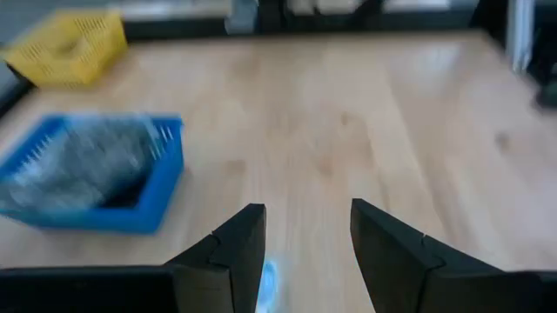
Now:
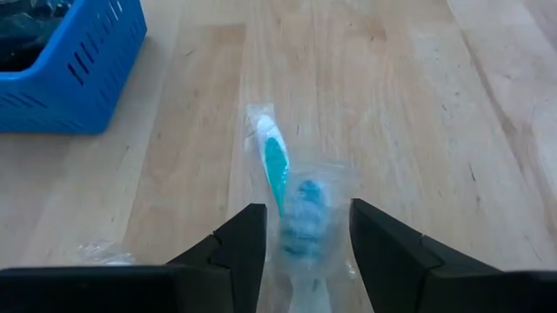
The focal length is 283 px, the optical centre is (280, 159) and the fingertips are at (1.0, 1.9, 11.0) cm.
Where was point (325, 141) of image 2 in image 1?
[290, 244]
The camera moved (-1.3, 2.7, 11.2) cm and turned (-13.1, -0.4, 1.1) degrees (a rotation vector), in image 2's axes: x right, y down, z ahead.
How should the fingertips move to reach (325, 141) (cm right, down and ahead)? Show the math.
Same point in image 1: (290, 244)
Lens distortion: small
Without the rotation = (290, 244) rotated by (13.1, 0.4, -1.1) degrees = (293, 177)
Parallax in y = 177 - 141 = 36 px
Pixels from centre = 177 - 159 = 18 px
Depth = (focal length * move down - pixels from centre * move ahead) / parallax = (283 * 2.7 - 18 * 11.2) / 36 = (764.1 - 201.6) / 36 = 562.5 / 36 = 15.6 cm
Right of the camera = (x - centre x) * depth / focal length = (325 - 280) * 15.6 / 283 = 2.5 cm
Down from the camera = (y - centre y) * depth / focal length = (141 - 159) * 15.6 / 283 = -1.0 cm
From the fingertips = (right, down, depth) - fingertips = (2.5, -1.0, 15.6) - (1.0, 1.9, 11.0) = (1.5, -2.9, 4.6) cm
Between the fingers? no
